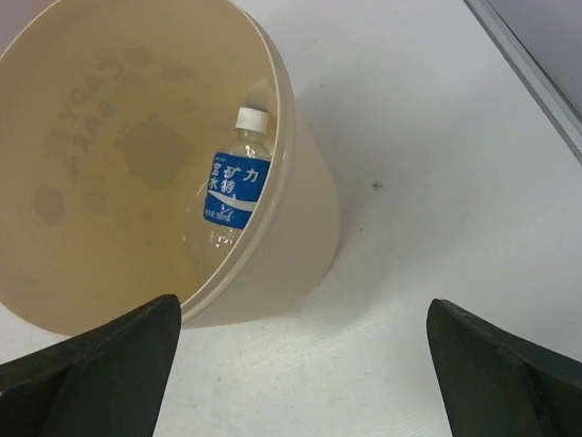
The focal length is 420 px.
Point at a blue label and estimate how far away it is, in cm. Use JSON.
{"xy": [239, 176], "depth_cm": 38.9}
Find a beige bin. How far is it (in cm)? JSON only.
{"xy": [103, 114], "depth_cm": 36.1}
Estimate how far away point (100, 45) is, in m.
0.314
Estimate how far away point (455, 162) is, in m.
0.430
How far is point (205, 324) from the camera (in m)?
0.269
